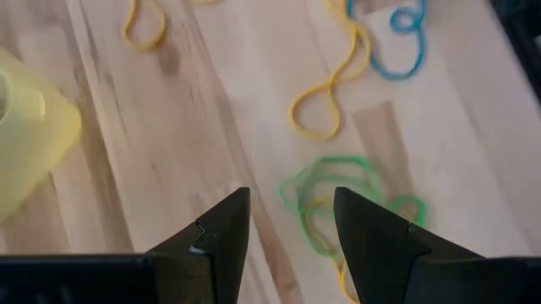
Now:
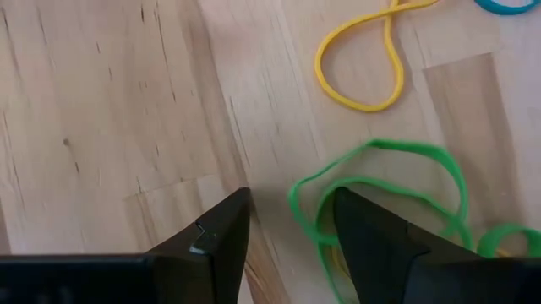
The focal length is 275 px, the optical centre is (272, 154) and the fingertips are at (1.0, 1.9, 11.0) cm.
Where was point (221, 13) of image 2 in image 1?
[236, 94]
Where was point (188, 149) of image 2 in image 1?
[221, 166]
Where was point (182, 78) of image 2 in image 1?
[215, 128]
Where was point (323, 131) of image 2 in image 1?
[296, 152]
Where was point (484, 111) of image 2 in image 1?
[388, 134]
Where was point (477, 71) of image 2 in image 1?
[382, 112]
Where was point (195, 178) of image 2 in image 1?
[226, 182]
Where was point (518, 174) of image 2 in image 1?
[409, 169]
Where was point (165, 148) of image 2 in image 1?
[208, 166]
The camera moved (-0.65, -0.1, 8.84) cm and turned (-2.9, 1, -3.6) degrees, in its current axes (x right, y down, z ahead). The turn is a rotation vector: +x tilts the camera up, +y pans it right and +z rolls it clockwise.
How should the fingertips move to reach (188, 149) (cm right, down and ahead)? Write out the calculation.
Match in image 1: (221, 166)
Lens distortion: small
Corrected for the turn = (221, 166) rotated by (2.9, -1, 3.6) degrees = (216, 149)
Disparity in x = 216 - 188 = 28 px
Pixels from centre = 216 - 272 = -56 px
Depth = (focal length * move right - pixels from centre * move ahead) / disparity = (275 * (-0.65) - (-56) * 8.84) / 28 = (-178.75 - (-495.04)) / 28 = 316.29 / 28 = 11.3 cm
Right of the camera = (x - centre x) * depth / focal length = (188 - 272) * 11.3 / 275 = -3.5 cm
Down from the camera = (y - centre y) * depth / focal length = (149 - 154) * 11.3 / 275 = -0.2 cm
Offset = (right, down, depth) - fingertips = (-3.5, -0.2, 11.3) - (1.0, 1.9, 11.0) = (-4.5, -2.1, 0.3) cm
Would the fingertips close on that exact spot? no
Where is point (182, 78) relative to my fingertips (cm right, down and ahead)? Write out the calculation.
Match in image 1: (215, 128)
Lens distortion: small
Corrected for the turn = (215, 128) rotated by (2.9, -1, 3.6) degrees = (212, 110)
Disparity in y = 110 - 78 = 32 px
Pixels from centre = 110 - 154 = -44 px
Depth = (focal length * move down - pixels from centre * move ahead) / disparity = (275 * (-0.1) - (-44) * 8.84) / 32 = (-27.5 - (-388.96)) / 32 = 361.46 / 32 = 11.3 cm
Right of the camera = (x - centre x) * depth / focal length = (182 - 272) * 11.3 / 275 = -3.7 cm
Down from the camera = (y - centre y) * depth / focal length = (78 - 154) * 11.3 / 275 = -3.1 cm
Offset = (right, down, depth) - fingertips = (-3.7, -3.1, 11.3) - (1.0, 1.9, 11.0) = (-4.7, -5.0, 0.3) cm
Would the fingertips close on that exact spot? no
